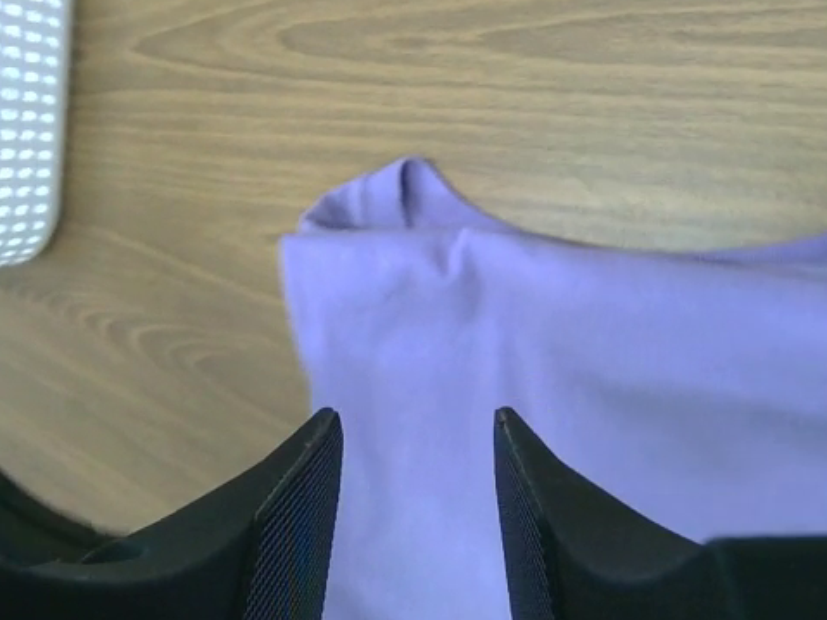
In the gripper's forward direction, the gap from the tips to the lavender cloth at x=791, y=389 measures 0.03 m.
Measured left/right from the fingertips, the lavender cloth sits 0.11 m right.
